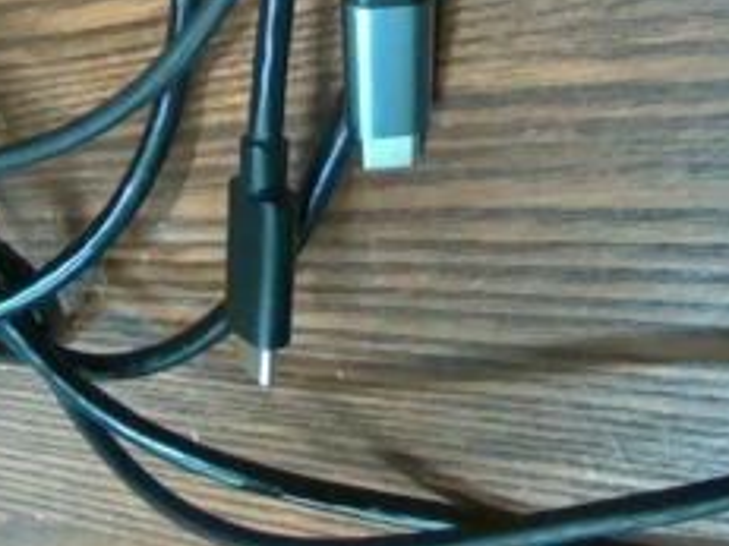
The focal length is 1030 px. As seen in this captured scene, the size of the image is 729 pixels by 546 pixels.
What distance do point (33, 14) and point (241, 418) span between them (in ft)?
0.263

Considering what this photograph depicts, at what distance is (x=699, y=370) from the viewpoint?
13.5 cm

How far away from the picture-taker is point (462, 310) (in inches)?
5.95

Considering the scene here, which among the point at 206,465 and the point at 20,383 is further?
the point at 20,383

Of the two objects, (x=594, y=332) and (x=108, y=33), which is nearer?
(x=594, y=332)

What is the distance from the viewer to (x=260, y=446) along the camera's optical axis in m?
0.190

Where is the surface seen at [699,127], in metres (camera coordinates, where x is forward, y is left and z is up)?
(0.120, -0.039, 0.017)

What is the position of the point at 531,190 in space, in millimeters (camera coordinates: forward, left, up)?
(136, -22, 11)

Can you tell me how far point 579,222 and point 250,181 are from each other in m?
0.045

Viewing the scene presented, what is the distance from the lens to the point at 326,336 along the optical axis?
168mm

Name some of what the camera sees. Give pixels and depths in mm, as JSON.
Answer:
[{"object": "silver plug", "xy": [386, 77], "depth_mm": 124}, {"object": "small black plug", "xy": [260, 285], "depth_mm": 145}]

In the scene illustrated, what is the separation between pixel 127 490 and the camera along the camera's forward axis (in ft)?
0.724

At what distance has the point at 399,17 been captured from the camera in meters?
0.120

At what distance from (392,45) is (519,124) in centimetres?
2.1

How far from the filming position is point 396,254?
0.153 m

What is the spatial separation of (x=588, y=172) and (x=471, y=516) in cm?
6.5

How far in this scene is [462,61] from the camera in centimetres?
13.2

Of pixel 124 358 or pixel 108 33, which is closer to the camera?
pixel 108 33
